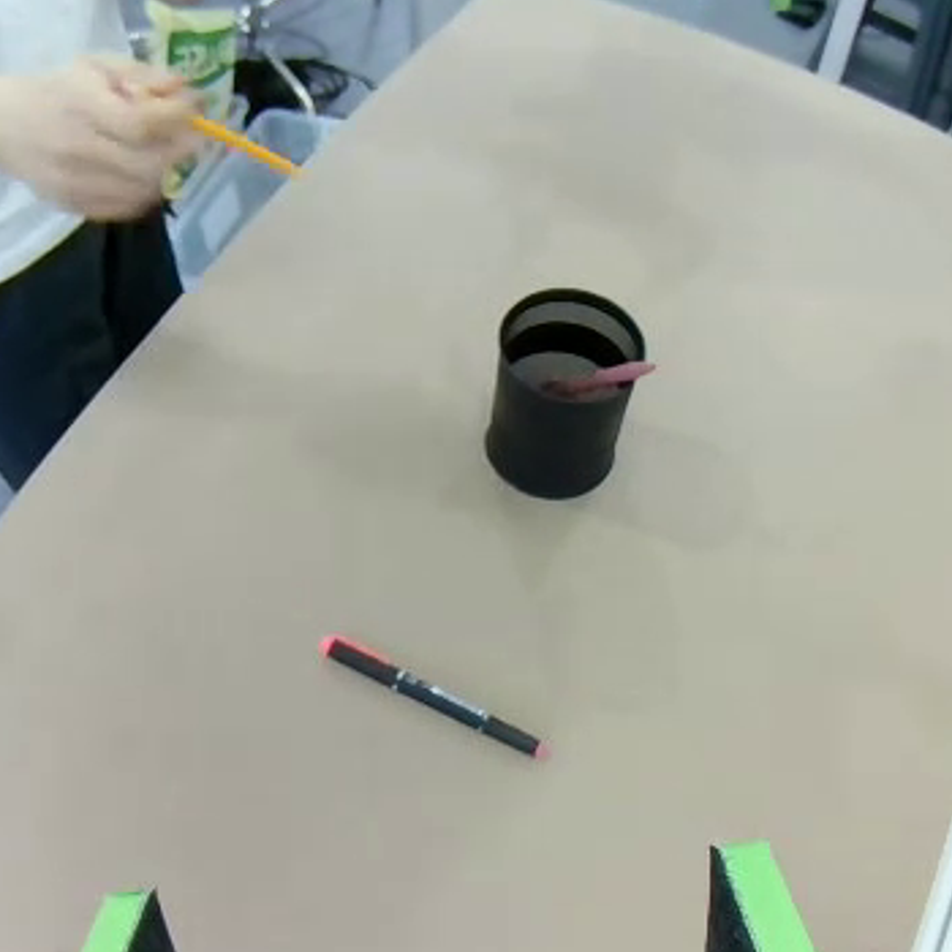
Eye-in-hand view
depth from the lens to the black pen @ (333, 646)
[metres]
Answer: 0.548
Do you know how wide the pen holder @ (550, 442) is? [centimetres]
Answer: 7.3
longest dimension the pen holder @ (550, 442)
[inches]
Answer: 5.0
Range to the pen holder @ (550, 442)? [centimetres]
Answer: 55.2
